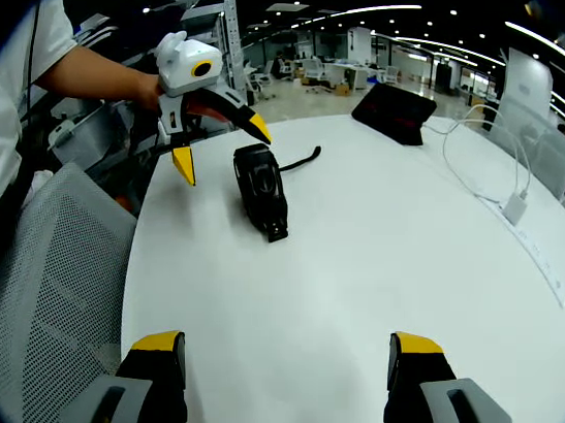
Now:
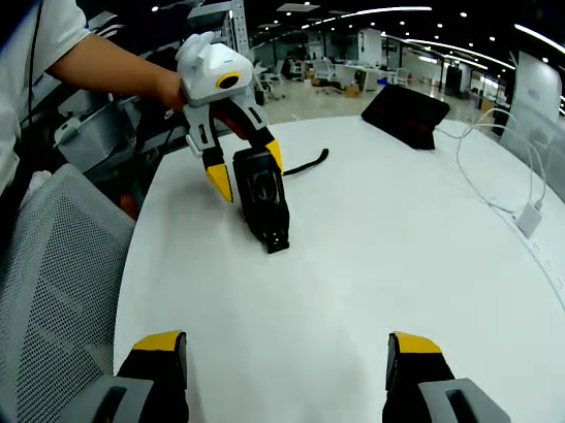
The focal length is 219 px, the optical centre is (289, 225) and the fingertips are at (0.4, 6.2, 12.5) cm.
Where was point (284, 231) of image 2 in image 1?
[283, 221]
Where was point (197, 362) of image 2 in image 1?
[196, 362]
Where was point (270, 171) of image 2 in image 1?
[269, 166]
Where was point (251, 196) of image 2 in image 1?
[252, 189]
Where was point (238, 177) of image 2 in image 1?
[239, 172]
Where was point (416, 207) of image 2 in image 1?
[406, 199]
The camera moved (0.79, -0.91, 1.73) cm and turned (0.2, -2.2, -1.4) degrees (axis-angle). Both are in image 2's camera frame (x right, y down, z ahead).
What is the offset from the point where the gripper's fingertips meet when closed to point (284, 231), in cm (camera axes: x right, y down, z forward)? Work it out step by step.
In image 1: (283, 221)
Lens distortion: small
Without the rotation = (283, 221) rotated by (-0.2, 2.2, 1.4) degrees = (292, 222)
Disparity in y = 222 - 231 = -9 px, too small to triangulate
Depth by eye ~ 23.2 cm
Right of the camera = (x - centre x) * depth / focal length = (284 - 289) * 23.2 / 219 = -0.5 cm
Down from the camera = (y - centre y) * depth / focal length = (231 - 225) * 23.2 / 219 = 0.6 cm
Offset = (right, down, depth) - fingertips = (-0.5, 0.6, 23.2) - (0.4, 6.2, 12.5) = (-0.9, -5.6, 10.7) cm
Between the fingers? no
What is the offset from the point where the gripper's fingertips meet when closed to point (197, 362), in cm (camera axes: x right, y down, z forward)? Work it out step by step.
In image 1: (196, 362)
Lens distortion: too large to triangulate
Depth by eye ~ 14.6 cm
Right of the camera ~ -7.7 cm
Down from the camera ~ 11.6 cm
Offset = (right, down, depth) - fingertips = (-7.7, 11.6, 14.6) - (0.4, 6.2, 12.5) = (-8.1, 5.4, 2.1) cm
Between the fingers? no
